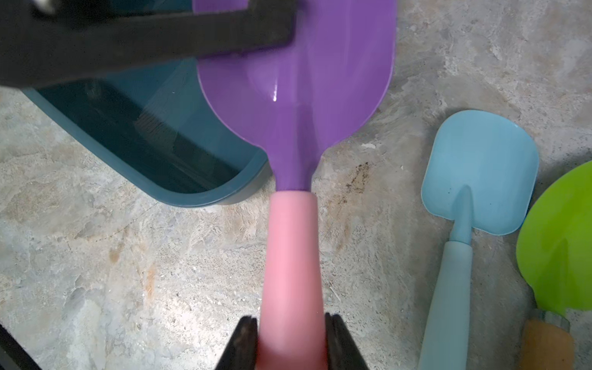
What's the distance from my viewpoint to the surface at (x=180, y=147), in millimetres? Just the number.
232
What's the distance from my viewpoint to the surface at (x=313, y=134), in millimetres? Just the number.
108
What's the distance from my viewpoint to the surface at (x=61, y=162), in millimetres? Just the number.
243
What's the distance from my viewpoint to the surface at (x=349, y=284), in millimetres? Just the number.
197
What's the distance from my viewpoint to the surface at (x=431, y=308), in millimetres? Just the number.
180
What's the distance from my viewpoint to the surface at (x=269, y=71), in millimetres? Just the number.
104
